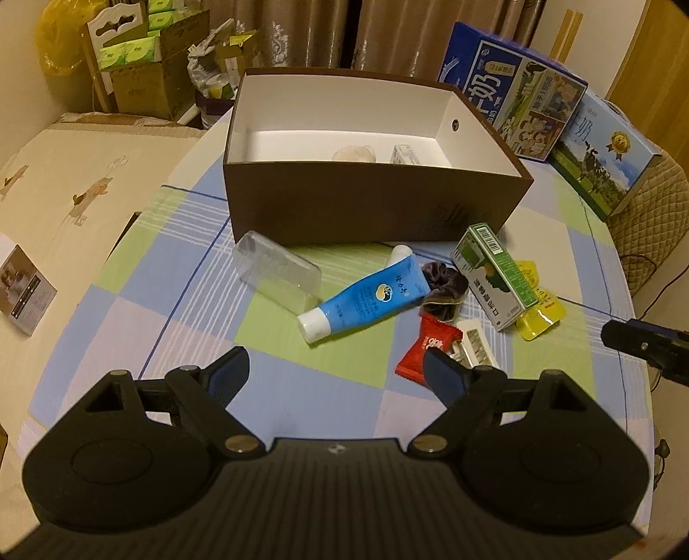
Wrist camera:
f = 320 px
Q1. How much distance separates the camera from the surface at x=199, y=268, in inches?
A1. 13.0 inches

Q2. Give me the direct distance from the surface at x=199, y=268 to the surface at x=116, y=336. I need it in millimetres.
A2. 120 millimetres

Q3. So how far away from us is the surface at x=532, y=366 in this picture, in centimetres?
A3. 31.2 centimetres

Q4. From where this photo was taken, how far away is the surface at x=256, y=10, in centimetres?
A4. 121.0 centimetres

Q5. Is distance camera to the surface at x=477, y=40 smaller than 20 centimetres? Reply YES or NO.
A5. NO

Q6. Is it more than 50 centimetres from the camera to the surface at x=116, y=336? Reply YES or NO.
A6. NO

